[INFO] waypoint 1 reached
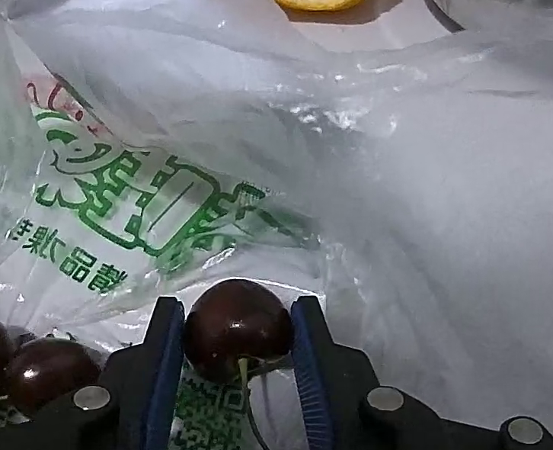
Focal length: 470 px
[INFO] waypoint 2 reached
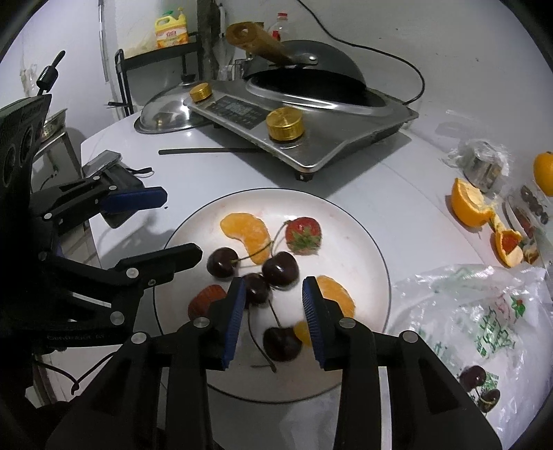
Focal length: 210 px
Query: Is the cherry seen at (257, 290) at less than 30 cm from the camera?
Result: yes
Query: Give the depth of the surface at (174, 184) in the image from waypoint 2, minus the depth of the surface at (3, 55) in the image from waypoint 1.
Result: 14.1 cm
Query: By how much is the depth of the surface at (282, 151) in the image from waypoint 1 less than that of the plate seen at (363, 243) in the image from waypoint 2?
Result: 5.2 cm
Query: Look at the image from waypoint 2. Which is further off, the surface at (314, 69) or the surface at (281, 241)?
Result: the surface at (314, 69)
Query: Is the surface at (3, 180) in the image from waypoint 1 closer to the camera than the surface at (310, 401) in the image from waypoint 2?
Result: no
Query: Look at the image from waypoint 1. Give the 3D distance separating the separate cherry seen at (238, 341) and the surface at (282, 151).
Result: 5.0 cm
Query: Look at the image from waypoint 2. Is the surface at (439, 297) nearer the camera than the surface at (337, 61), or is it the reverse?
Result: the surface at (439, 297)
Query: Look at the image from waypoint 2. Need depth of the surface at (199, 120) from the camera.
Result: 40.3 cm
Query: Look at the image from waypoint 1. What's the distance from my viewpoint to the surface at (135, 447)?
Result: 6.9 cm
